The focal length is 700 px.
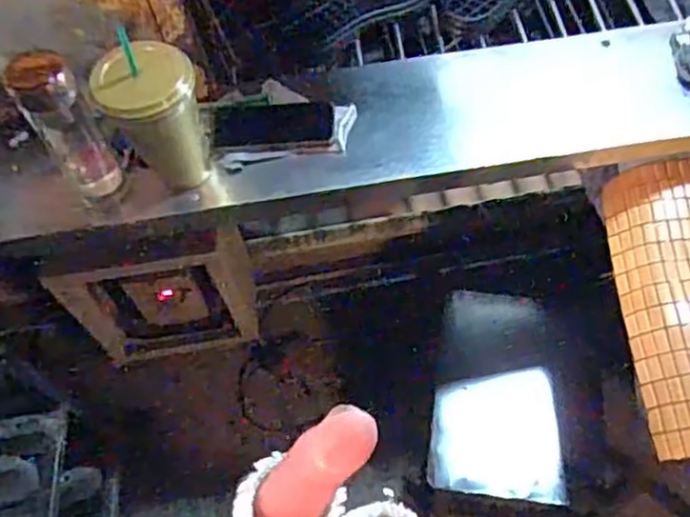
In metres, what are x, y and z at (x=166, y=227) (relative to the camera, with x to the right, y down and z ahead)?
(-0.268, -0.047, 1.102)

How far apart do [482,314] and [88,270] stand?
28.39 inches

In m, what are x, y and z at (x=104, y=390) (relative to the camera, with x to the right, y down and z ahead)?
(-0.367, 0.205, 1.118)

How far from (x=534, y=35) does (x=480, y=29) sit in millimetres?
92

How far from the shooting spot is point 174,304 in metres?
1.135

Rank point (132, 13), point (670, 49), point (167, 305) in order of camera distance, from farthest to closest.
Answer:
point (167, 305)
point (670, 49)
point (132, 13)

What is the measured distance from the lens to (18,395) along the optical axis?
1031mm

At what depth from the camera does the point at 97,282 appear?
3.534 ft

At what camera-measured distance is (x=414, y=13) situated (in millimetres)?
1114

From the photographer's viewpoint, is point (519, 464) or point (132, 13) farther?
point (519, 464)

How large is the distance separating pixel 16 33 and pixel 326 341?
782 mm

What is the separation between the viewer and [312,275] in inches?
54.84

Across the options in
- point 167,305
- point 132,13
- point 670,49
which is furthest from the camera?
point 167,305

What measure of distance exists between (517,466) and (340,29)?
2.566ft

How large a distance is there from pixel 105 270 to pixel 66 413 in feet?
0.720

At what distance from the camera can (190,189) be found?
37.21 inches

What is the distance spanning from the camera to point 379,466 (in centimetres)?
131.9

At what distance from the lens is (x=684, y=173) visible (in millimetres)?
987

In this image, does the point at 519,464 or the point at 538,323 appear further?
the point at 538,323

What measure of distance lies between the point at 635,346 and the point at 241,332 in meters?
0.661

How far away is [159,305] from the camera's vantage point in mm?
1123

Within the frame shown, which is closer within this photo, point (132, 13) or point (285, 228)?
point (132, 13)

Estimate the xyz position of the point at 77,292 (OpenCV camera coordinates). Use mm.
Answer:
(-385, 51, 1065)
